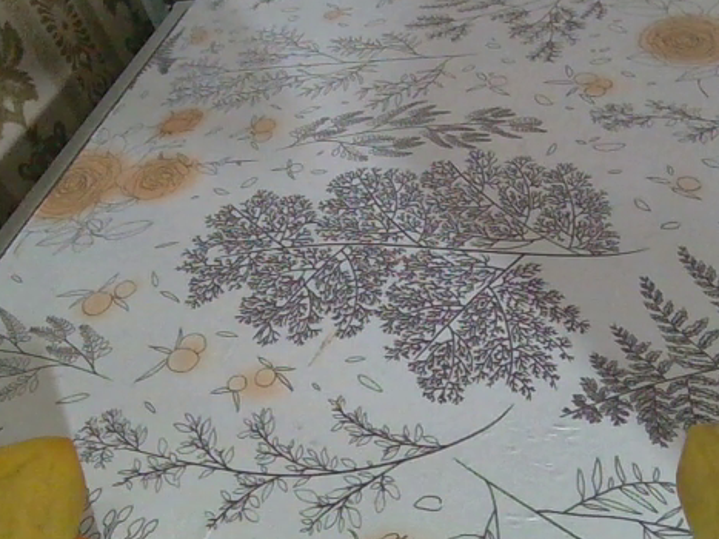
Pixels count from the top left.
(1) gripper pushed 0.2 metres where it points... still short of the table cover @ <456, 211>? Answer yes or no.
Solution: no
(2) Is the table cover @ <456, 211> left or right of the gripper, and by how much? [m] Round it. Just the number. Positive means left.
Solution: -0.03
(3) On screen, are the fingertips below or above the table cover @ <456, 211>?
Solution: below
